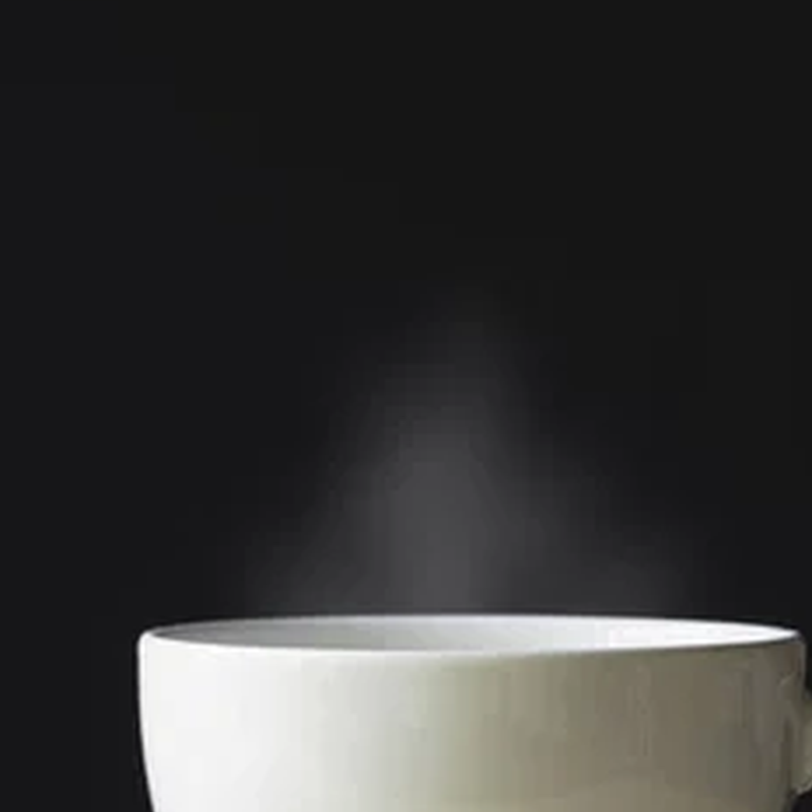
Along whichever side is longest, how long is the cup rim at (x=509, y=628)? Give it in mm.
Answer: It comes to about 112 mm.
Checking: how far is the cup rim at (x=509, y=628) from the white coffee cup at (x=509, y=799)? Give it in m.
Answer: About 0.092 m apart.
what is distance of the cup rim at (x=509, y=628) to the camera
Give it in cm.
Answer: 75.8 cm or so.
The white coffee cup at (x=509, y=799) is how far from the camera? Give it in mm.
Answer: Its depth is about 669 mm.
